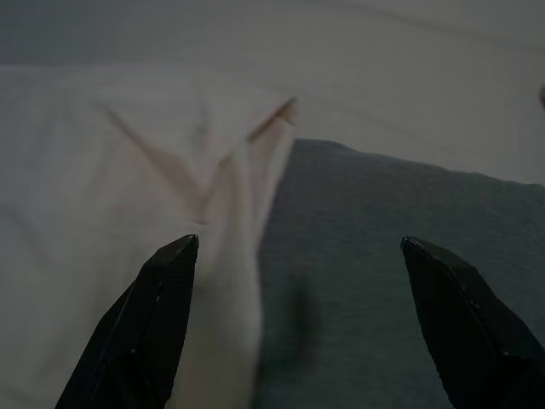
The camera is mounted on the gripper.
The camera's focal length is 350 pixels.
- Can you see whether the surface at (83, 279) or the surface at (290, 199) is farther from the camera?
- The surface at (290, 199).
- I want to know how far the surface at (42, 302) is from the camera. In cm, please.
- 16.2 centimeters.
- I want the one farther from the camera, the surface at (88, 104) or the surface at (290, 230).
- The surface at (290, 230).
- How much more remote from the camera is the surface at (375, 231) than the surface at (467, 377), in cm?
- 17.9 centimeters.
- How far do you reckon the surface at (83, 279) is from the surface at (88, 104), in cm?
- 10.2 centimeters.
